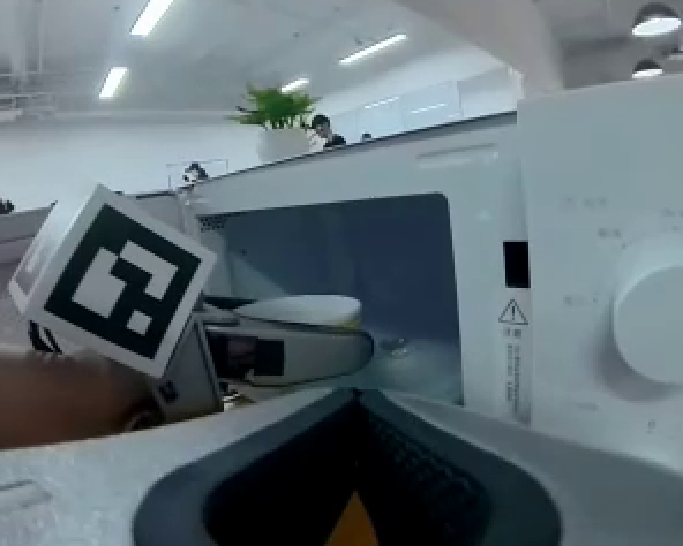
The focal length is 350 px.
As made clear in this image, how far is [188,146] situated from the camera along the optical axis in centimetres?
562.4

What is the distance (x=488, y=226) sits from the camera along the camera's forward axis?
0.497 feet

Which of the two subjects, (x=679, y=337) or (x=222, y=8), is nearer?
(x=679, y=337)

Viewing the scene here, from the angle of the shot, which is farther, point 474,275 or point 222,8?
point 222,8

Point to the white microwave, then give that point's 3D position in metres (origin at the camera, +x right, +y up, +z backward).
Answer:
(647,309), at (0.087, -0.013, -0.080)

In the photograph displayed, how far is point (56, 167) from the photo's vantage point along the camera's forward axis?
4388 mm

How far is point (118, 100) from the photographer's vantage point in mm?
4744

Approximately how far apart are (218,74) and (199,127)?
1.064m

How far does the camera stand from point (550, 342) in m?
0.118

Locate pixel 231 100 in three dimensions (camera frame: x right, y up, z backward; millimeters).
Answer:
(-1951, 2959, -5486)

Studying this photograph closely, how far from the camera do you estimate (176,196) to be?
1.118ft

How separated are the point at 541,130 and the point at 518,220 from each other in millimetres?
50

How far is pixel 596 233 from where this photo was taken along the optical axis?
95 millimetres

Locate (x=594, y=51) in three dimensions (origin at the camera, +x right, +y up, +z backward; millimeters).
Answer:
(3924, 3337, -3948)

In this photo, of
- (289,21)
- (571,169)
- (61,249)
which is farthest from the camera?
(289,21)

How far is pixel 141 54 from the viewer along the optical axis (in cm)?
397.8

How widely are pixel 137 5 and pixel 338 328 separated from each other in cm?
478.5

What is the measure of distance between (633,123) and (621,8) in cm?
602.8
